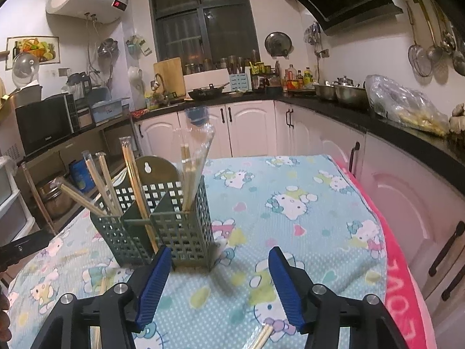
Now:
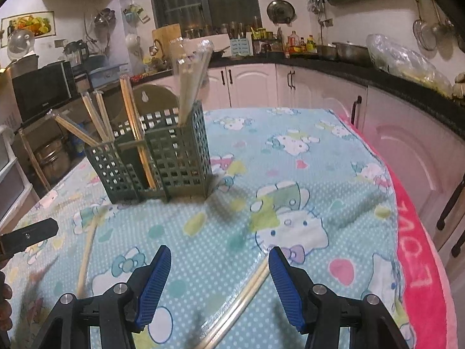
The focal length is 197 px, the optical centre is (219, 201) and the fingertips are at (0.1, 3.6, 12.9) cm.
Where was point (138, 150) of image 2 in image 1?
[145, 228]
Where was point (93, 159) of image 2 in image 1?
[99, 226]
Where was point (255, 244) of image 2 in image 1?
[253, 317]
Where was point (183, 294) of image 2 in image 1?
out of view
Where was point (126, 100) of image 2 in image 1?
[129, 170]
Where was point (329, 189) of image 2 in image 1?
[323, 260]
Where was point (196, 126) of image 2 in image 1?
[199, 208]
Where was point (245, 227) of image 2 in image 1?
[245, 302]
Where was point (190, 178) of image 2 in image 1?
[194, 253]
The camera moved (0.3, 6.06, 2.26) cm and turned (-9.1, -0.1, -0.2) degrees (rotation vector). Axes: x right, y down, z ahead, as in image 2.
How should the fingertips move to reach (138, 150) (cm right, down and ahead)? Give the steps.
Same point in image 1: (145, 228)
Lens distortion: too large to triangulate
Depth by eye ≈ 24.4 cm
Right of the camera ≈ -11.1 cm
Down from the camera ≈ -6.9 cm
Offset = (right, down, depth) − fingertips = (-11.1, -6.9, 24.4) − (0.1, 3.6, 12.9) = (-11.2, -10.5, 11.5) cm
Would closing now pinch that exact spot? no
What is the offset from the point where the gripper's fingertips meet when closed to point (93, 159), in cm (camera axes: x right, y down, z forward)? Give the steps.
Same point in image 1: (99, 226)
Lens distortion: too large to triangulate
Depth by eye ≈ 24.4 cm
Right of the camera ≈ -19.0 cm
Down from the camera ≈ -6.3 cm
Offset = (right, down, depth) − fingertips = (-19.0, -6.3, 24.4) − (0.1, 3.6, 12.9) = (-19.1, -9.9, 11.5) cm
Would closing now pinch that exact spot? no
